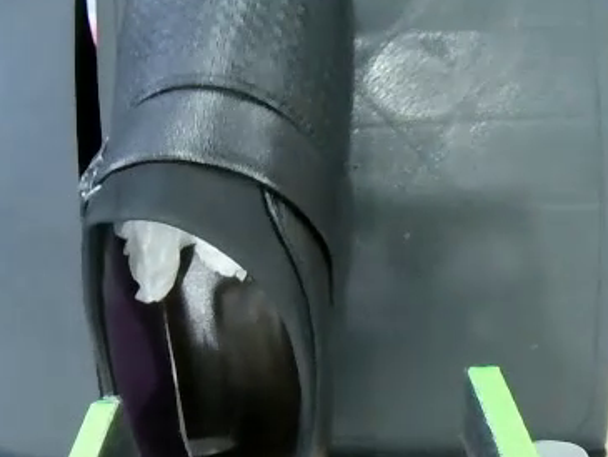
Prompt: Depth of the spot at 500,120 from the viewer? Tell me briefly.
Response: 220 mm, roughly.

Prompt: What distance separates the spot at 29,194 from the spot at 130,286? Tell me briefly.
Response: ~92 mm

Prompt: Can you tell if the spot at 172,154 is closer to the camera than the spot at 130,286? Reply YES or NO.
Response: YES

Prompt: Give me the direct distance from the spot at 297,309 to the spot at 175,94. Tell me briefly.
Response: Around 65 mm.

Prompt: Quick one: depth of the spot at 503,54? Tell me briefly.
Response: About 216 mm.

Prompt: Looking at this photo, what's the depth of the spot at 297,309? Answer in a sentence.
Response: The camera is 152 mm from the spot at 297,309.

